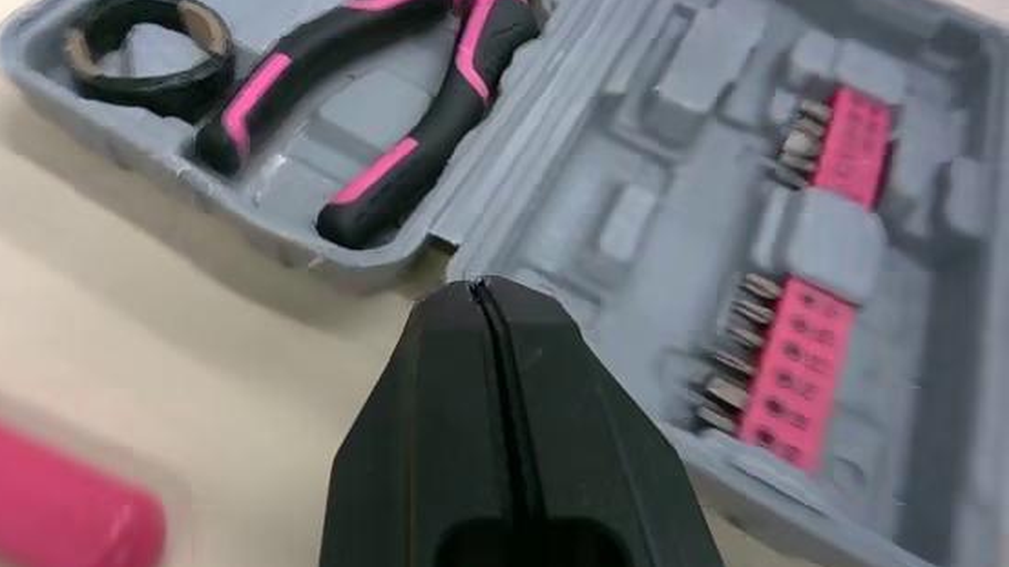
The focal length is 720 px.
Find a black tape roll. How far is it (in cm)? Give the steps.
Location: (183, 95)
Endpoints: (66, 34), (232, 68)
Apparent span = sqrt((232 - 66)^2 + (68 - 34)^2) = 169 px
True span ≈ 4.3 cm
Depth = focal length * true span / apparent span = 720 * 4.3 / 169 = 18.3 cm
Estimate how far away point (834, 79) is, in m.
0.21
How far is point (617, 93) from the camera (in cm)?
20.2
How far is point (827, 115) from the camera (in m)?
0.21
